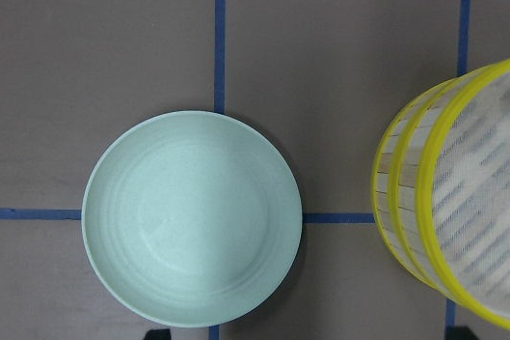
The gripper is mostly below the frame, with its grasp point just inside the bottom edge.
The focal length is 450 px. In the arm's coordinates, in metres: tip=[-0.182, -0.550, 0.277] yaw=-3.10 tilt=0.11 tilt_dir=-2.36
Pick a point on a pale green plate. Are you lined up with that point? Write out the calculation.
Pale green plate: pixel (192, 210)
Spot straight below the gripper: (261, 226)
Error right in the image ≈ -0.067 m
Error up in the image ≈ 0.018 m
Image right, in the arm's axes = (cos(yaw), sin(yaw)) = (cos(-3.10), sin(-3.10)) = (-0.999, -0.042)
Image up, in the arm's axes = (-sin(yaw), cos(yaw)) = (0.042, -0.999)
Move = error right · image right + error up · image up = -0.067 · (-0.999, -0.042) + 0.018 · (0.042, -0.999) = (0.068, -0.015) m
New position = tip + move = (-0.182, -0.550) + (0.068, -0.015) = (-0.114, -0.565) m
Length of the move = √(0.068² + (-0.015)²) = 0.070 m
Lined up (within 0.02 m)? 0.070 ≥ 0.02, so no
